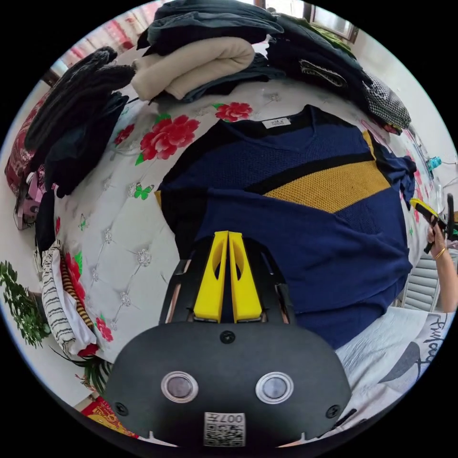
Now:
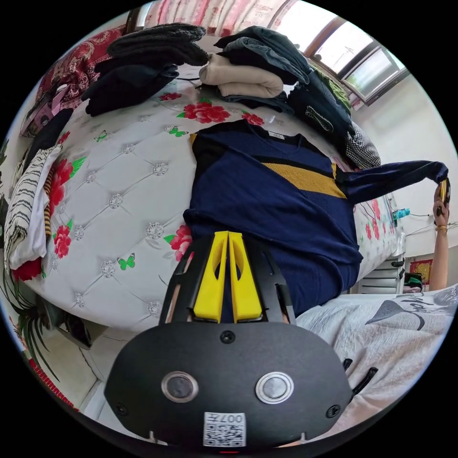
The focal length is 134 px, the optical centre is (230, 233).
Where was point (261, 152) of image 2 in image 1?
[263, 171]
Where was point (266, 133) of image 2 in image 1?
[261, 126]
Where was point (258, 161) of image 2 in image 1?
[261, 194]
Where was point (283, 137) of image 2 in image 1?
[288, 121]
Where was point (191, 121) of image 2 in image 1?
[153, 163]
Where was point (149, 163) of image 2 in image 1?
[131, 253]
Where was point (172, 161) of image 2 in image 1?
[152, 244]
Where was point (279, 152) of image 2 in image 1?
[291, 154]
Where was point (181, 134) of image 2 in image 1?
[146, 193]
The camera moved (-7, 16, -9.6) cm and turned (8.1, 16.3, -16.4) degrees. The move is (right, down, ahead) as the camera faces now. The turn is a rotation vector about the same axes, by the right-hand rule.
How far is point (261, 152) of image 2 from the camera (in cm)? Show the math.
In image 1: (263, 171)
Lens distortion: too large to triangulate
Depth: about 32.8 cm
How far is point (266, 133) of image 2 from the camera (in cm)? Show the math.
In image 1: (261, 126)
Lens distortion: too large to triangulate
Depth: about 36.1 cm
